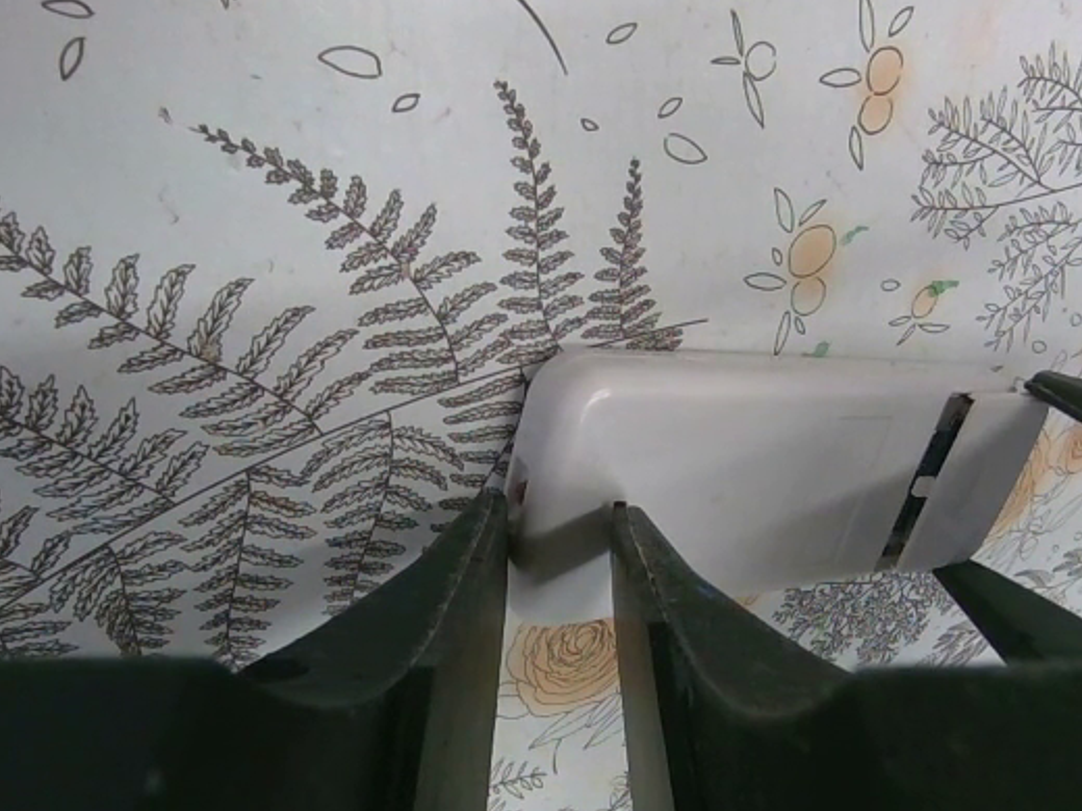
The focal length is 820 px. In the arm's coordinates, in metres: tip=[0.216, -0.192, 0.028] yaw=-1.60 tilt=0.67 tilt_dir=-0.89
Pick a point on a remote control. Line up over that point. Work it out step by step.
Remote control: at (750, 456)
Going straight down, the gripper lands at: (558, 519)
Error right in the picture ≈ 0.039 m
Error up in the picture ≈ 0.006 m
Picture right, in the arm's axes = (cos(yaw), sin(yaw)) = (cos(-1.60), sin(-1.60)) = (-0.029, -1.000)
Picture up, in the arm's axes = (-sin(yaw), cos(yaw)) = (1.000, -0.029)
Move = error right × picture right + error up × picture up = 0.039 × (-0.029, -1.000) + 0.006 × (1.000, -0.029) = (0.005, -0.039) m
Goal = tip + move = (0.216, -0.192) + (0.005, -0.039) = (0.221, -0.231) m
Length of the move = √(0.005² + (-0.039)²) = 0.039 m
Already lined up (within 0.02 m)? 0.039 ≥ 0.02, so no
